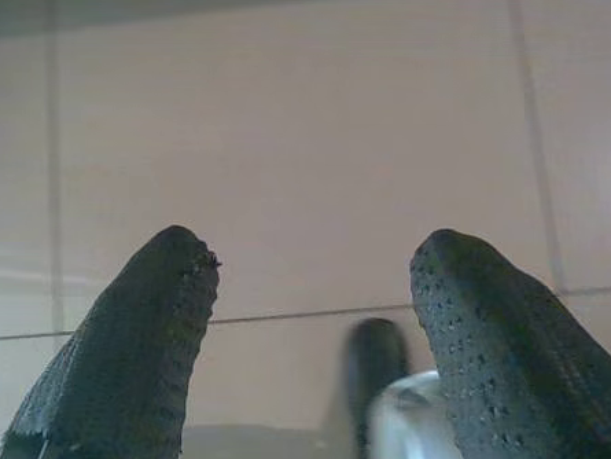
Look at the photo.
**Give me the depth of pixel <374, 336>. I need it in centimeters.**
About 62.3cm.

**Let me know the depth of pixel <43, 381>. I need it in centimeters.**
About 6.5cm.

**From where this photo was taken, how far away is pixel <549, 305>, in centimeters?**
About 7.6cm.

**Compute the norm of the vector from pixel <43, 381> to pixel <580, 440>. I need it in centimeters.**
About 6.1cm.

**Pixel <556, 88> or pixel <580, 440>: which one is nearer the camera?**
Pixel <580, 440>.

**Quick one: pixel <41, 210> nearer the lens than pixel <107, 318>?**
No.

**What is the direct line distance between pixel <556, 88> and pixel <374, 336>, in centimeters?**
About 37.5cm.

